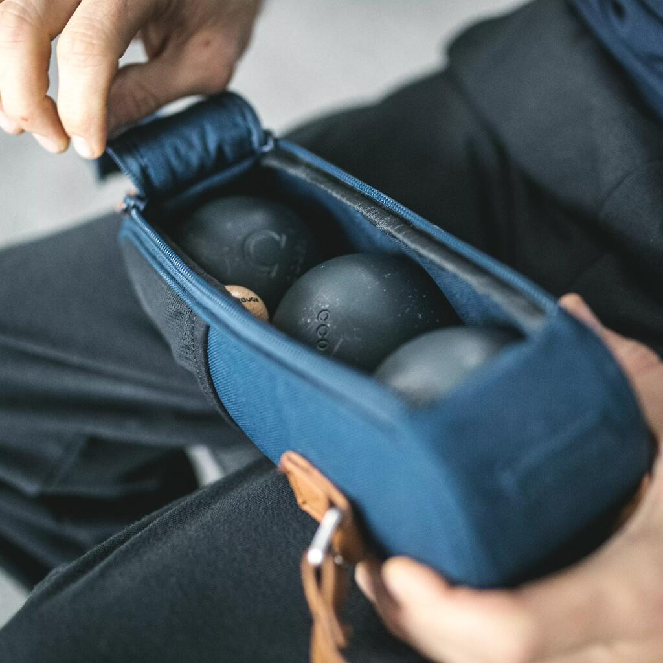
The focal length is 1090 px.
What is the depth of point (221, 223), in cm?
51.3
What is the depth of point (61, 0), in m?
0.51
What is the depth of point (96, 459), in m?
0.61
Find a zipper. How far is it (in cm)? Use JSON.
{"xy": [425, 226], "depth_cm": 45.1}
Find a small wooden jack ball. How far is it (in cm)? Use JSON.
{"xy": [249, 301], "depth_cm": 48.8}
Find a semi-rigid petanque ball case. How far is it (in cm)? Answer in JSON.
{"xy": [335, 415], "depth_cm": 38.9}
